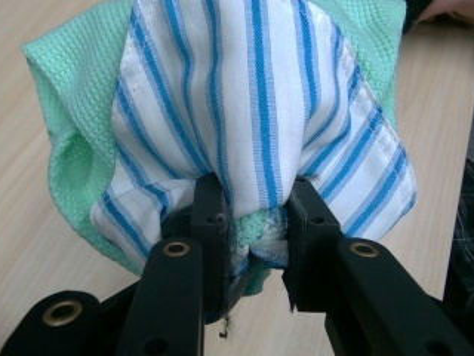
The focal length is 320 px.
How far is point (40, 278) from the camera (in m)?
0.239
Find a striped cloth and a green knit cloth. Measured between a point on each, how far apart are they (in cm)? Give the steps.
Striped cloth: pixel (245, 104), depth ~ 7.9 cm
Green knit cloth: pixel (74, 55), depth ~ 9.7 cm
Offset in the image plane ~ 5.4 cm
Depth offset = 9.7 - 7.9 = 1.8 cm
Straight-line distance = sqrt(offset in the image plane**2 + depth offset**2) = sqrt(5.4**2 + 1.8**2) = 5.7 cm
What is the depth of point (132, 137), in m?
0.093
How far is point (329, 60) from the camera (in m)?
0.086
